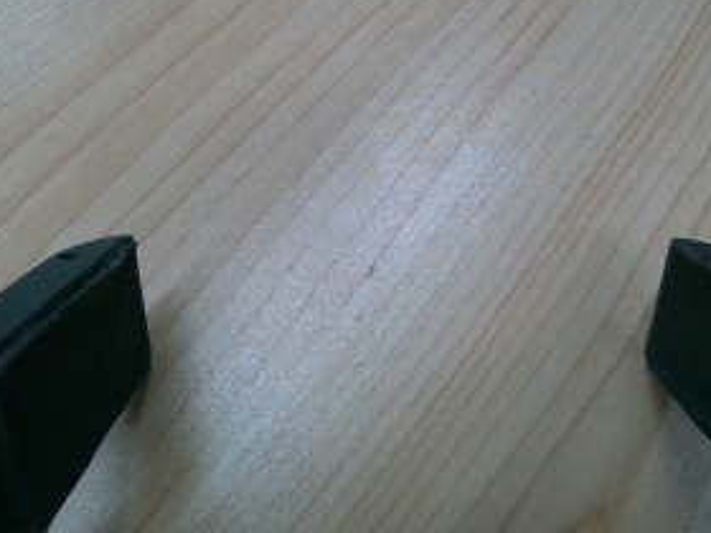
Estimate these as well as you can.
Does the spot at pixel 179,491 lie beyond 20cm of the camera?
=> No
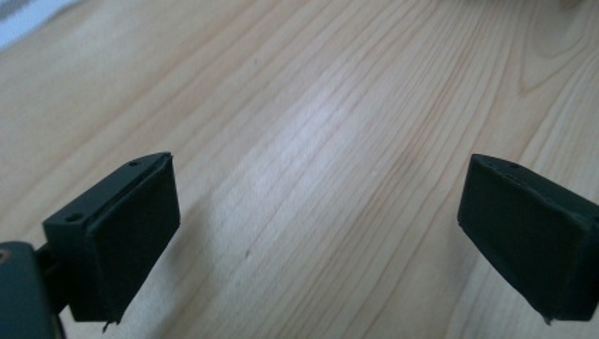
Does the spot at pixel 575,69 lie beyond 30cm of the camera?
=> No
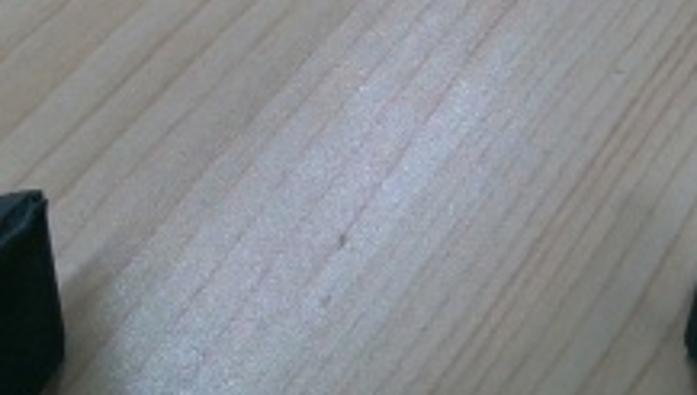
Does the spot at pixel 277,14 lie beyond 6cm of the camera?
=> Yes
